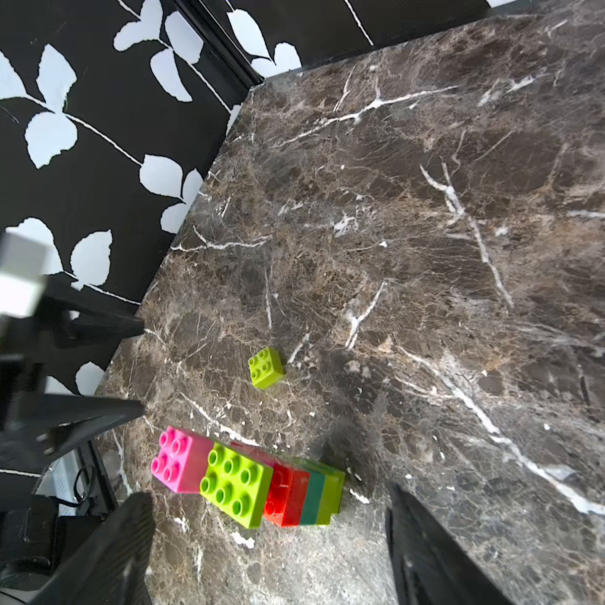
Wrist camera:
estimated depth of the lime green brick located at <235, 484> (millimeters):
205
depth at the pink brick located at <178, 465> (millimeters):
217
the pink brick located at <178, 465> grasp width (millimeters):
35
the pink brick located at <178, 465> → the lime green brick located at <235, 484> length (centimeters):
4.0
